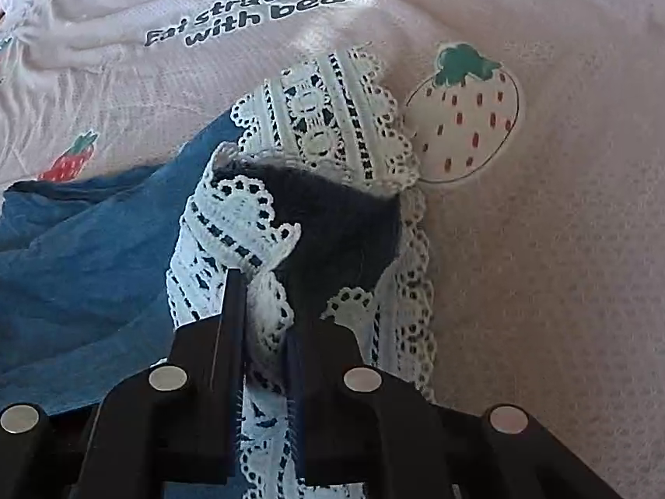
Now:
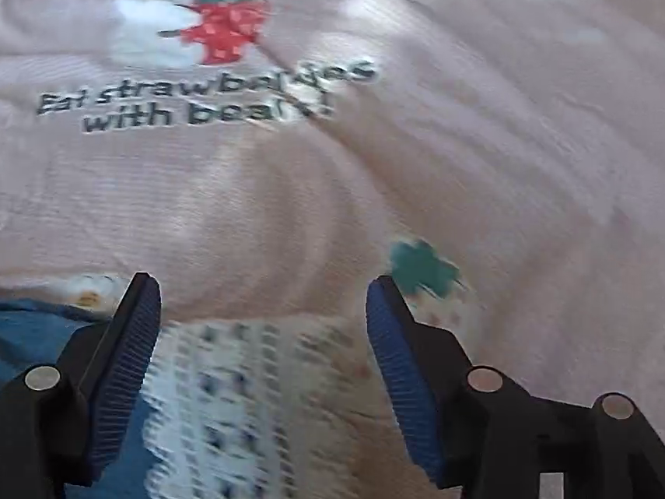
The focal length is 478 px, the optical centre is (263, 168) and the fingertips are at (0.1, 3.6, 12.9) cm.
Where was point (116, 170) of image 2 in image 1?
[216, 65]
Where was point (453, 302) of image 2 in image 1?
[497, 83]
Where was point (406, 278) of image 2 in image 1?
[455, 71]
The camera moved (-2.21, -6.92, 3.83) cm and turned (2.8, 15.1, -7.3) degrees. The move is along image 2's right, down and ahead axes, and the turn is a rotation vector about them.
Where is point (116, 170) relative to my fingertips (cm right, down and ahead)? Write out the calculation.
In image 1: (216, 65)
Lens distortion: small
With the camera's turn undone = (216, 65) rotated by (-2.8, -15.1, 7.3) degrees = (97, 70)
Disparity in y = 70 - 170 = -100 px
Pixels from centre = 70 - 168 = -98 px
Depth = (focal length × move down - pixels from centre × move ahead) / disparity = (478 × (-6.92) - (-98) × 3.83) / (-100) = (-3307.76 - (-375.34)) / (-100) = -2932.42 / (-100) = 29.3 cm
Right of the camera ≈ -9.3 cm
Down from the camera ≈ 0.2 cm
Offset = (right, down, depth) - fingertips = (-9.3, 0.2, 29.3) - (0.1, 3.6, 12.9) = (-9.4, -3.4, 16.4) cm
Would closing now pinch that exact spot? no
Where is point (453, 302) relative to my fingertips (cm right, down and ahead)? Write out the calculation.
In image 1: (497, 83)
Lens distortion: too large to triangulate
Depth by eye ≈ 17.5 cm
Right of the camera ≈ 7.6 cm
Down from the camera ≈ 5.4 cm
Offset = (right, down, depth) - fingertips = (7.6, 5.4, 17.5) - (0.1, 3.6, 12.9) = (7.5, 1.8, 4.6) cm
Would closing now pinch that exact spot? no
